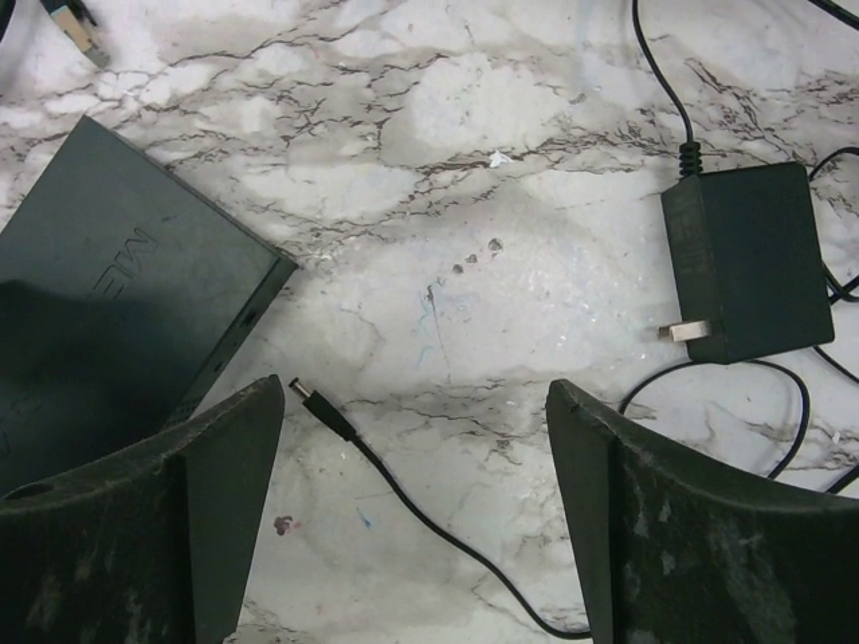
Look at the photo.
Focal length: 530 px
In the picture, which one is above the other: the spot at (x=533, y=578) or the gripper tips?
the gripper tips
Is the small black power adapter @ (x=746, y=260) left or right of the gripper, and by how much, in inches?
4.8 right
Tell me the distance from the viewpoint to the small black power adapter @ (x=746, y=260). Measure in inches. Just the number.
7.7
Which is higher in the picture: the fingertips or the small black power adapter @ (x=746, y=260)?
the small black power adapter @ (x=746, y=260)
